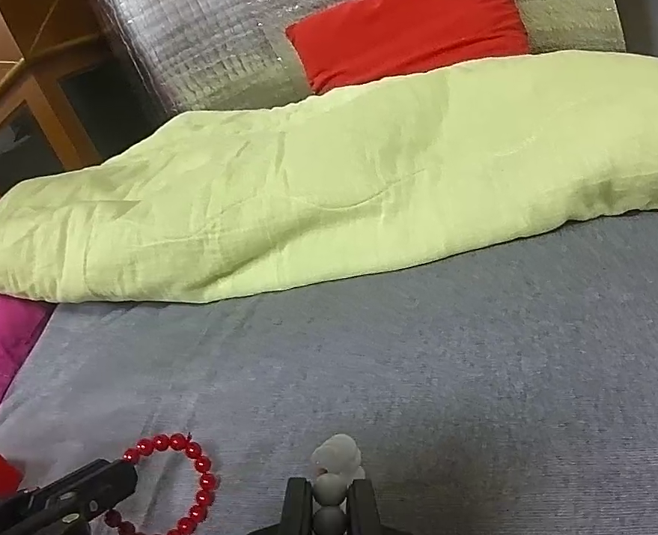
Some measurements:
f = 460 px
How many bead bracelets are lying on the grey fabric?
One
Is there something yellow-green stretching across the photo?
Yes
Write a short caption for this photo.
Robot gripper over a grey-covered bed
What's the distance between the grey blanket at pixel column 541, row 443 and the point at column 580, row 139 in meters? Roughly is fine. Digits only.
0.22
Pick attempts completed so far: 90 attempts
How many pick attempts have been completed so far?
90 attempts
